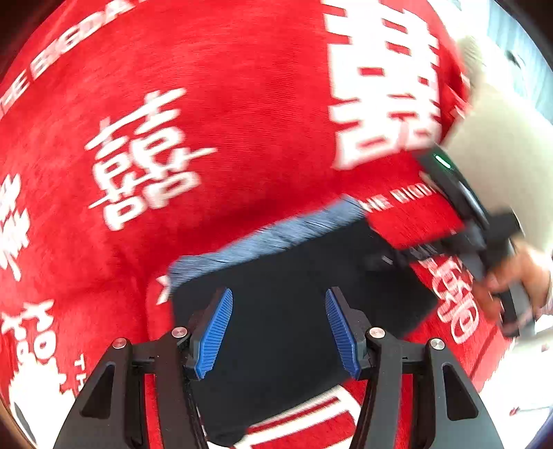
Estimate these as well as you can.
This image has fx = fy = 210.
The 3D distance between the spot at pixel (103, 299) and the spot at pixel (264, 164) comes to 375 mm.
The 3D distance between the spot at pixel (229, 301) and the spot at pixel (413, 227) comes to 365 mm.
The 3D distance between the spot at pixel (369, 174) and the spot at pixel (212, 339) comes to 409 mm.
